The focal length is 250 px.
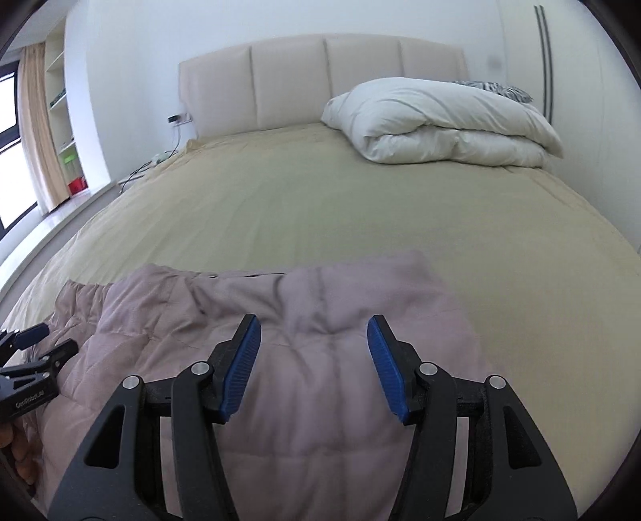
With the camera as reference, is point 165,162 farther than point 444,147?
Yes

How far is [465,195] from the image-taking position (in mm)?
439

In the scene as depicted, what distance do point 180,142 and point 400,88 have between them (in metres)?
1.45

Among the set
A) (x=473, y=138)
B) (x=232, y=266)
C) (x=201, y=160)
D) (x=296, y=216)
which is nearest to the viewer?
(x=232, y=266)

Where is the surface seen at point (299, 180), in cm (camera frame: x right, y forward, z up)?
(-3.8, 55.1, 18.6)

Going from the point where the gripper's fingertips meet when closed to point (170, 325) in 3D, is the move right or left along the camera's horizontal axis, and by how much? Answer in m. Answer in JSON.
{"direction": "left", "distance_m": 0.107}

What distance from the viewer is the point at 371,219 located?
0.39 metres

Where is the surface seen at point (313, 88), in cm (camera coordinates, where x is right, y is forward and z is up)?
(-1.4, 109.8, 91.6)

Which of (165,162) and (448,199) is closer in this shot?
(448,199)

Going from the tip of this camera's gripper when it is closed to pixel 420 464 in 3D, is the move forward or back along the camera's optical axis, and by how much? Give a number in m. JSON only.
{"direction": "back", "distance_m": 0.091}

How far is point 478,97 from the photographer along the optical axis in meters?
0.47

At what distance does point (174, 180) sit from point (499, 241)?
872mm

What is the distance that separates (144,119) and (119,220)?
4.434 ft

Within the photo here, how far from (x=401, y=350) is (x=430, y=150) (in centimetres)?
63.1

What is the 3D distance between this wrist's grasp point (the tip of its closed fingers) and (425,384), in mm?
72

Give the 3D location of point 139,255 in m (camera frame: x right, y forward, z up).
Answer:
(-0.306, 0.358, 0.013)

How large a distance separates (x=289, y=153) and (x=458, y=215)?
593mm

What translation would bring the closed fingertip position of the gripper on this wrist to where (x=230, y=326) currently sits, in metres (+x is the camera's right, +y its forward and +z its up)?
(-0.062, 0.038, -0.009)

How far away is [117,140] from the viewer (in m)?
1.15

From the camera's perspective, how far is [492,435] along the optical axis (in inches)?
1.61

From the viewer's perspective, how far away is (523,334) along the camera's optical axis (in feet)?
0.62

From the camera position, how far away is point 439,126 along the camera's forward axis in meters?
0.53

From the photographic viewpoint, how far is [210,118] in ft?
3.90

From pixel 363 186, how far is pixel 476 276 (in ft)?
1.01

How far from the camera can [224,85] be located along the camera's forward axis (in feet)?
3.55

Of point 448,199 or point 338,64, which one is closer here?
point 448,199

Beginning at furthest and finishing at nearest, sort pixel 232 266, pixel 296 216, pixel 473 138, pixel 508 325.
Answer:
pixel 473 138 → pixel 296 216 → pixel 232 266 → pixel 508 325
